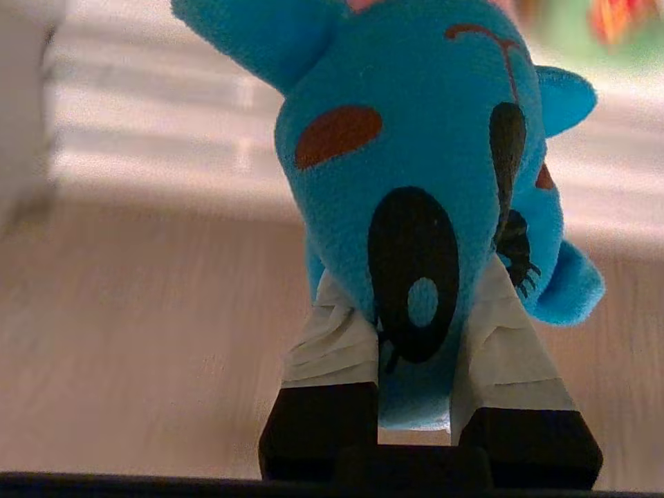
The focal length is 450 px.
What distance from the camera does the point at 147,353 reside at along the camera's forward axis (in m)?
0.390

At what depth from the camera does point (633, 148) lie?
1.051 feet

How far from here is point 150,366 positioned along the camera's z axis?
1.286 ft

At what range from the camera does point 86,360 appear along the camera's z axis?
38.5 centimetres

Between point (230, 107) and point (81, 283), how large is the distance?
0.196m

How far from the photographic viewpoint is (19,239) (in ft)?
1.188

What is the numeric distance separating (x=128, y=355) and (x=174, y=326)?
0.046 m

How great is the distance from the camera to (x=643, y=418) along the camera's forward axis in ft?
1.505

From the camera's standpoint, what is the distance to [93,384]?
39.0 cm

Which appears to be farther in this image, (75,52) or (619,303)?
(619,303)

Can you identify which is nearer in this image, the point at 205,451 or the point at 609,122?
the point at 609,122

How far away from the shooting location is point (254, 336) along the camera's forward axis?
1.301ft

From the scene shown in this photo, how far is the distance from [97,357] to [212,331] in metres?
0.095

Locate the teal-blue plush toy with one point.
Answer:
[420,160]

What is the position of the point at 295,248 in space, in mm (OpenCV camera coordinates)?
(-30, 0, 385)

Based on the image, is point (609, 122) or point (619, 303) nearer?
point (609, 122)

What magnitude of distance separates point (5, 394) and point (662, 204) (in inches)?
21.68

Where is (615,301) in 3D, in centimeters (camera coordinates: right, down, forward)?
(28.4, 5.2, 42.7)
